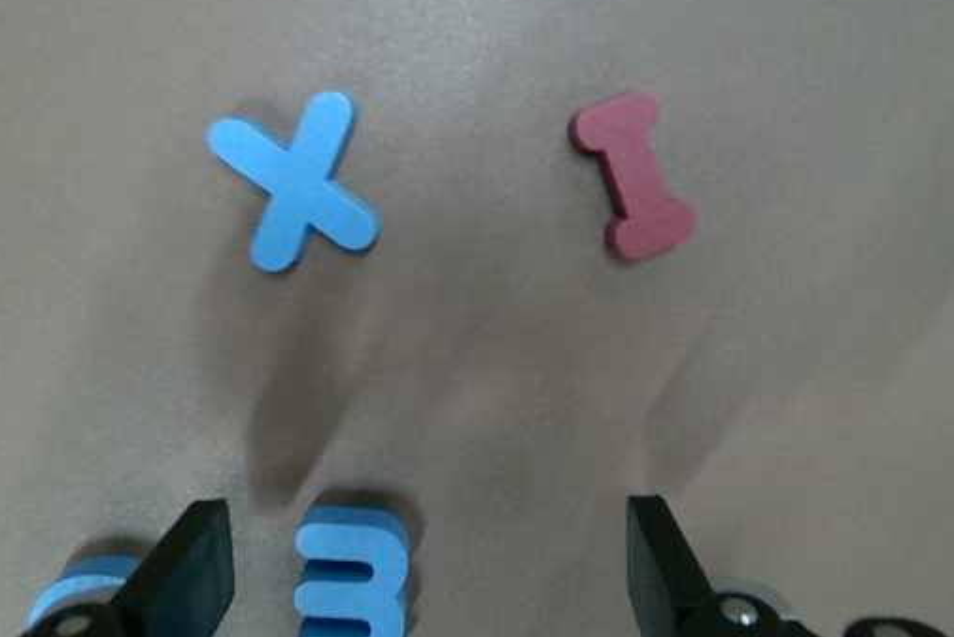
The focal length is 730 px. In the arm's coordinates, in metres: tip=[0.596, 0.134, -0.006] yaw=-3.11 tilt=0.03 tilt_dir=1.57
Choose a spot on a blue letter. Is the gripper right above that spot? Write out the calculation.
Blue letter: at (352, 590)
Where the gripper would land: (430, 513)
Offset right in the image ≈ -0.016 m
Offset up in the image ≈ -0.013 m
Image right, in the arm's axes = (cos(yaw), sin(yaw)) = (cos(-3.11), sin(-3.11)) = (-1.000, -0.032)
Image up, in the arm's axes = (-sin(yaw), cos(yaw)) = (0.032, -1.000)
Move = offset right * image right + offset up * image up = -0.016 * (-1.000, -0.032) + (-0.013) * (0.032, -1.000) = (0.016, 0.014) m
Target = tip + move = (0.596, 0.134) + (0.016, 0.014) = (0.612, 0.148) m
Length of the move = sqrt(0.016^2 + 0.014^2) = 0.021 m
Lined up (within 0.02 m)? 0.021 >= 0.02, so no
